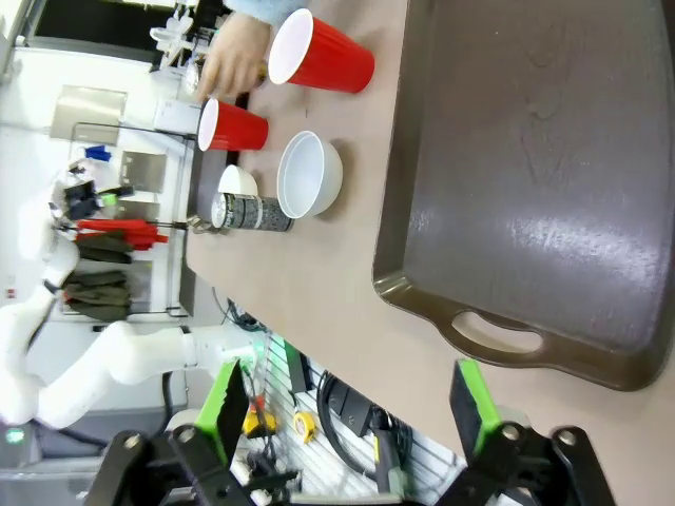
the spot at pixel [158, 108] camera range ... 138.0 in.
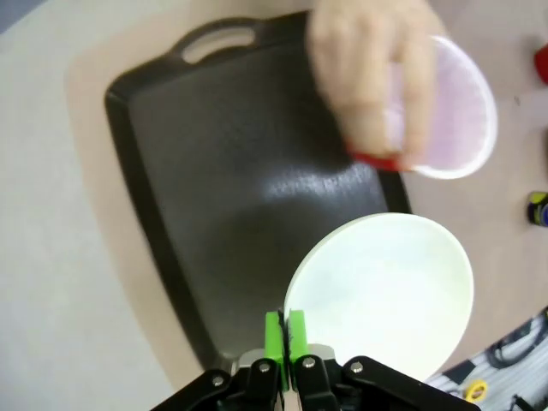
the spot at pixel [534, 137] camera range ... 13.4 in.
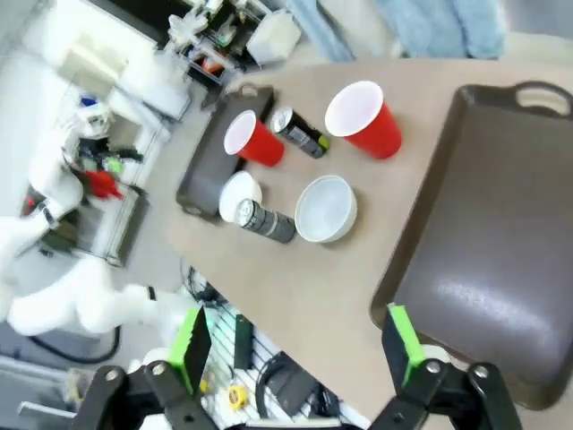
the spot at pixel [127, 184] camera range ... 145.8 in.
